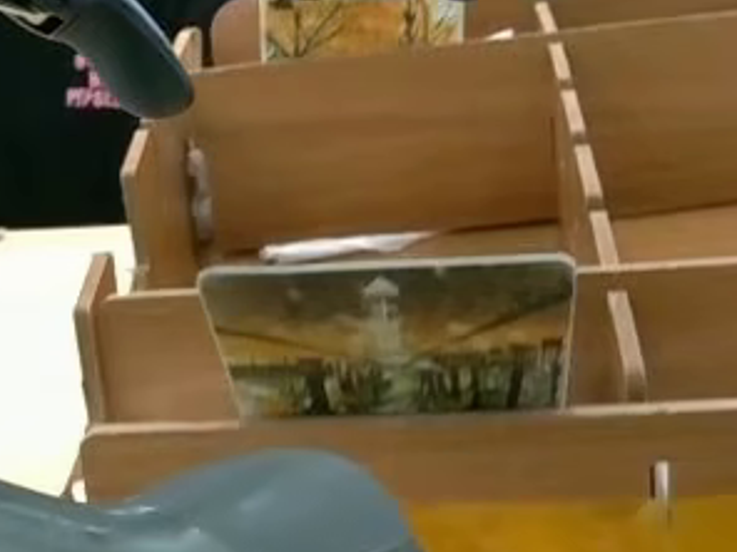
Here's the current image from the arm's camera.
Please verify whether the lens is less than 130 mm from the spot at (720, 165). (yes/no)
no
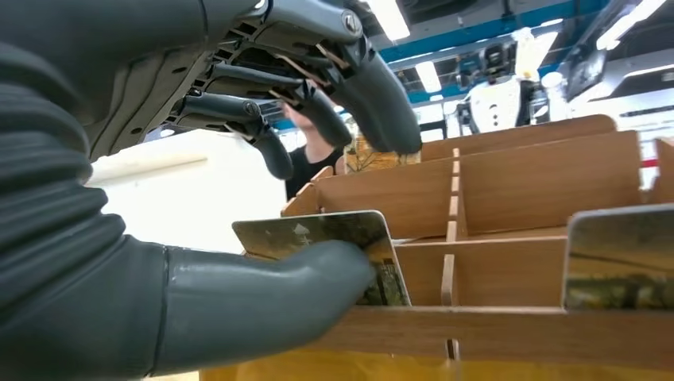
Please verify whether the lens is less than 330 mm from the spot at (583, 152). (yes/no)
yes
